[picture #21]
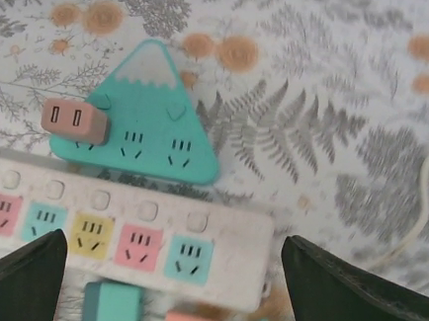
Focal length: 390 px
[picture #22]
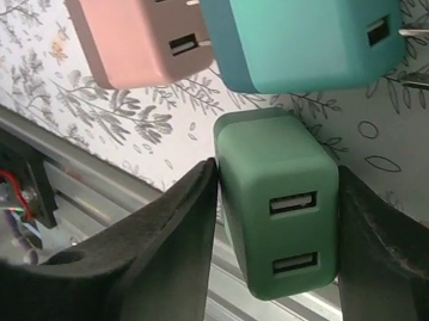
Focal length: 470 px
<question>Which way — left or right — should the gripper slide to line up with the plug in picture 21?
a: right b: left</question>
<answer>b: left</answer>
